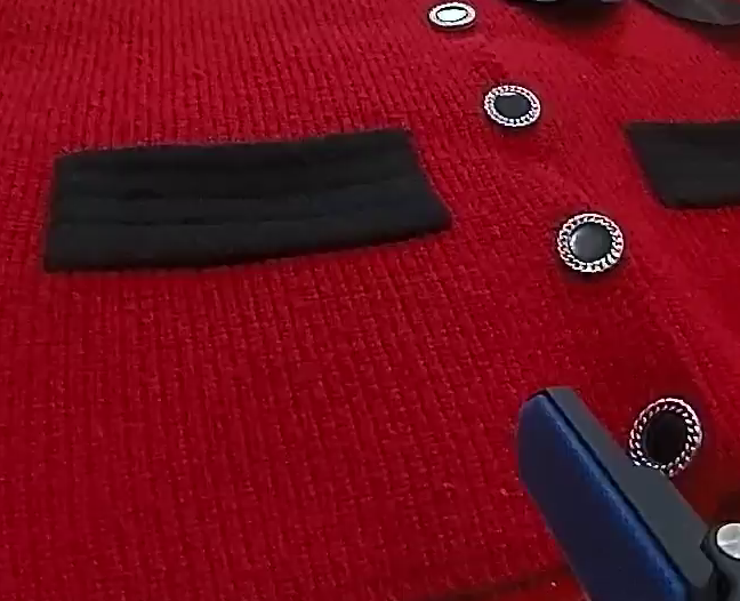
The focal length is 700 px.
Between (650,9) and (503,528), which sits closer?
(503,528)

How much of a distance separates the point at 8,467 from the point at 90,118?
11.8 cm

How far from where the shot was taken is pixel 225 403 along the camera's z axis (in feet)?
0.490

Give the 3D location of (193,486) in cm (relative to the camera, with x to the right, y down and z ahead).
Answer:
(-3.4, 3.8, 13.6)

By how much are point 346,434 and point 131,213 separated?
0.082 meters

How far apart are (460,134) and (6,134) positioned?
0.143m

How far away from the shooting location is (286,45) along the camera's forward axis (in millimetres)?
239

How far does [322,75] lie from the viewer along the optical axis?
0.228 m

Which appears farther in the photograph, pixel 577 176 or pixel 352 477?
pixel 577 176

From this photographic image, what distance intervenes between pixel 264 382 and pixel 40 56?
154 millimetres

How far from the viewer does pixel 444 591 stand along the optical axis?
13.3 cm

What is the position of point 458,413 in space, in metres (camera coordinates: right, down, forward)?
(0.020, 0.025, 0.156)

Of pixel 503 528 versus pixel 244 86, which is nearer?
pixel 503 528

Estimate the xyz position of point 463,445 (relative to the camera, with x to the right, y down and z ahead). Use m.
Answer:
(0.021, 0.032, 0.151)

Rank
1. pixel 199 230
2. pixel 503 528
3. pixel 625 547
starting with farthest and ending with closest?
1. pixel 199 230
2. pixel 503 528
3. pixel 625 547

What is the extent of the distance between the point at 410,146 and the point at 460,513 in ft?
0.364

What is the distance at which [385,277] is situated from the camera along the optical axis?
0.178 m

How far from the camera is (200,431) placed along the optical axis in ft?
0.472

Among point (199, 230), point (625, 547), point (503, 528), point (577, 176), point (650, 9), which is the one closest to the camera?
point (625, 547)

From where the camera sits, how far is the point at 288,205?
0.185 meters

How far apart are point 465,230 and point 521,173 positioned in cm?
3.1

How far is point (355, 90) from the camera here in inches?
8.85

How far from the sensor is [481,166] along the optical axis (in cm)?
20.6
